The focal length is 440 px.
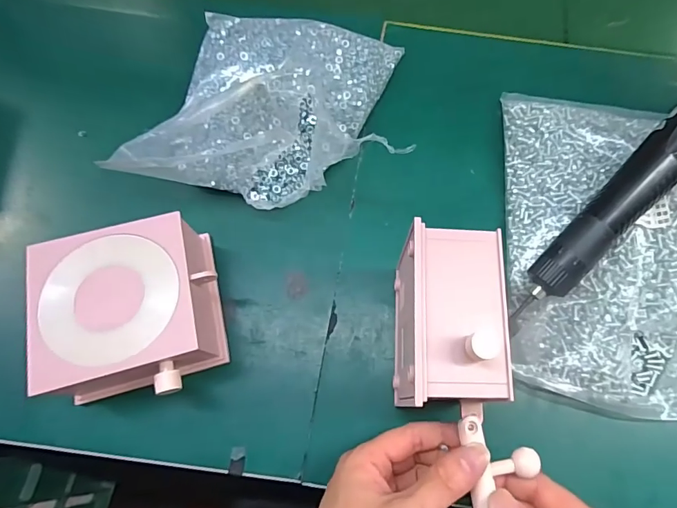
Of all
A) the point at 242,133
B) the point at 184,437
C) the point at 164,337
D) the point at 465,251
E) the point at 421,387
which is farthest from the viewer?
the point at 242,133

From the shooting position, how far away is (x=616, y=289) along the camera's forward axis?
0.320 metres

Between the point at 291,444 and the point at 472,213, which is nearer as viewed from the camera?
the point at 291,444

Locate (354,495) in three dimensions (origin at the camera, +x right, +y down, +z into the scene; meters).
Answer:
(0.011, 0.137, 0.254)

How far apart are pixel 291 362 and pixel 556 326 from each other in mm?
209

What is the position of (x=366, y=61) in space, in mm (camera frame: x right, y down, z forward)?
(27, -177, 398)

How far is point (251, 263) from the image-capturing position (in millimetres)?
379

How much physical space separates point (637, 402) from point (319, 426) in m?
0.235

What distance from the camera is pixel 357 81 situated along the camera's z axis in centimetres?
38.9

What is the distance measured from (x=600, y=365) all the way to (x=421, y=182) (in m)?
0.212

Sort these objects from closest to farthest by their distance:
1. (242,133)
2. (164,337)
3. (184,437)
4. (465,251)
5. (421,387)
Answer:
(421,387) < (465,251) < (164,337) < (184,437) < (242,133)

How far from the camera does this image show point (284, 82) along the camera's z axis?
389mm

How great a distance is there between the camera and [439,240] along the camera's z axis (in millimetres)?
264

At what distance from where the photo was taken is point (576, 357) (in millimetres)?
321

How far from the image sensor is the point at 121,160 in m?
0.357

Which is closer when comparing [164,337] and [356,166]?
[164,337]

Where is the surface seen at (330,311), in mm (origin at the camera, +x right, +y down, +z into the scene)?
(-5, 46, 362)

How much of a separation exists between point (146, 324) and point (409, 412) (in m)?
0.196

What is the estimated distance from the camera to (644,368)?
319 millimetres

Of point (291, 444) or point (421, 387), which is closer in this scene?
point (421, 387)

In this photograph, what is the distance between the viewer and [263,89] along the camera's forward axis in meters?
0.390

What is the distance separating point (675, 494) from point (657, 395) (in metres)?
0.068

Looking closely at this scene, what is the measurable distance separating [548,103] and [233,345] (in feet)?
1.151
